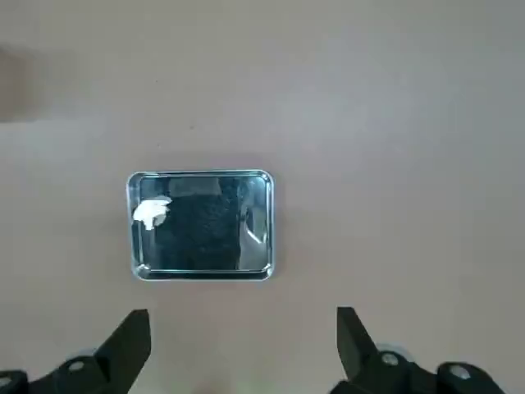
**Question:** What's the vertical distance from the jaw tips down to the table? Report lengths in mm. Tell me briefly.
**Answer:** The fingertips are 429 millimetres off the table.

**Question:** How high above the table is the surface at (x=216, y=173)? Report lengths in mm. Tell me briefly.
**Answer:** Measured up from the table, the surface at (x=216, y=173) is at 0 millimetres.

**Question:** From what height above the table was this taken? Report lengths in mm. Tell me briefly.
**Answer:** The camera is 577 millimetres above the table.

